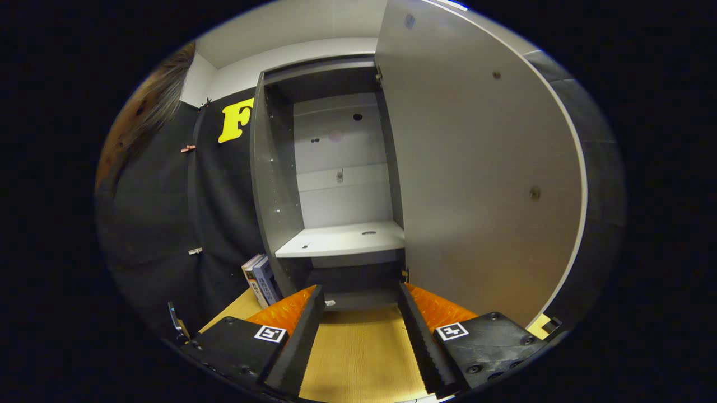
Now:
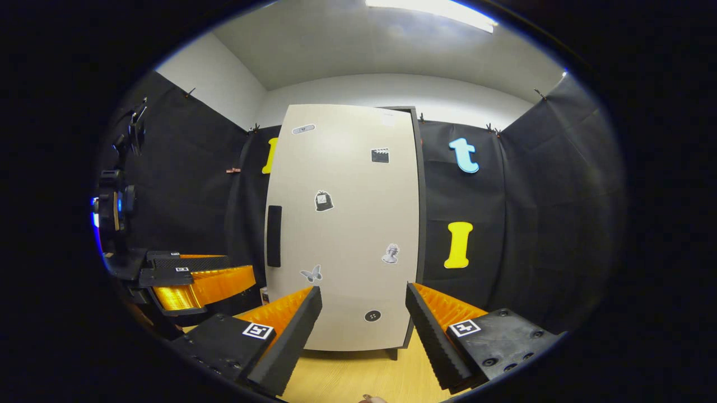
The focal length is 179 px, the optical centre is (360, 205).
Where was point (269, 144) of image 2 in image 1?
[223, 113]
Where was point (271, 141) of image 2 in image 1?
[225, 109]
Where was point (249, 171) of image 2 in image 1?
[205, 145]
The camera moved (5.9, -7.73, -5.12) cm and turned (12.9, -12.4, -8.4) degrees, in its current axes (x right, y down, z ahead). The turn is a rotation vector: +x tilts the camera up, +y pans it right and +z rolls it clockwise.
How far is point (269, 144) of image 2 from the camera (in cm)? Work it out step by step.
In image 1: (223, 113)
Lens distortion: too large to triangulate
Estimated depth ≈ 109.4 cm
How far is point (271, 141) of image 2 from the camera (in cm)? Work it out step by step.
In image 1: (225, 109)
Lens distortion: too large to triangulate
Estimated depth ≈ 110.0 cm
